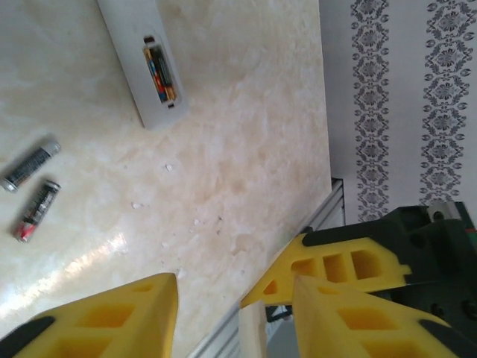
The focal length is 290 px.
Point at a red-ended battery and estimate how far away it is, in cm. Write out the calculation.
Location: (36, 211)
Edge pixels: (19, 240), (54, 182)
Apparent size = √((54 − 19)² + (240 − 182)²) = 68 px
Real size ≈ 4.3 cm
Depth = focal length × real size ÷ apparent size = 290 × 4.3 ÷ 68 = 18.3 cm
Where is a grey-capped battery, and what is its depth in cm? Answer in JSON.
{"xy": [30, 166], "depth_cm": 19.0}
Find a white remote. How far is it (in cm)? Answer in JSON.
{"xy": [138, 60], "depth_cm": 23.6}
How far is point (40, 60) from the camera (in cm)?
19.7
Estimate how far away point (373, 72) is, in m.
0.605
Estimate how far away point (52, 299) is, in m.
0.214
